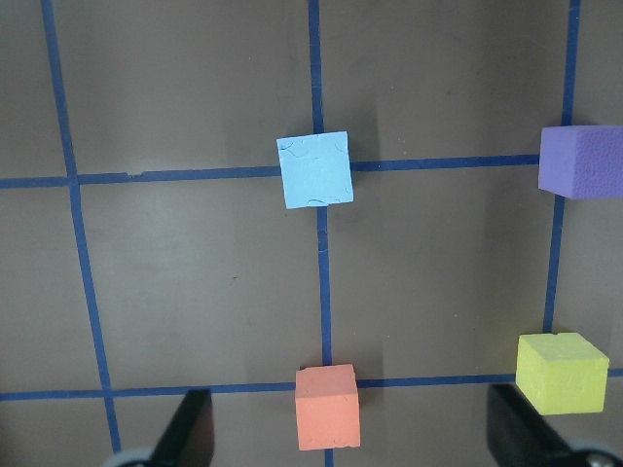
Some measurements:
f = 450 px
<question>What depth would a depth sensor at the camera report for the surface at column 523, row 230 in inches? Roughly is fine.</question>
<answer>18 in</answer>
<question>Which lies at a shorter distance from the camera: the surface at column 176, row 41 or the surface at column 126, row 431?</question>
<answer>the surface at column 176, row 41</answer>
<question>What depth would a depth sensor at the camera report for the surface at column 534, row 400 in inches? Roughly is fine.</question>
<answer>18 in</answer>
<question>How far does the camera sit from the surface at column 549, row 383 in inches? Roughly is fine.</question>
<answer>17 in</answer>
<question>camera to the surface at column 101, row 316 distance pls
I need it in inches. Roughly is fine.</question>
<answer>19 in</answer>
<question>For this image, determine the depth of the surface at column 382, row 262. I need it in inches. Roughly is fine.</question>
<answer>18 in</answer>
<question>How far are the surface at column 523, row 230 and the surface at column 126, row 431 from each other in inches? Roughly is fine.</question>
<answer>19 in</answer>
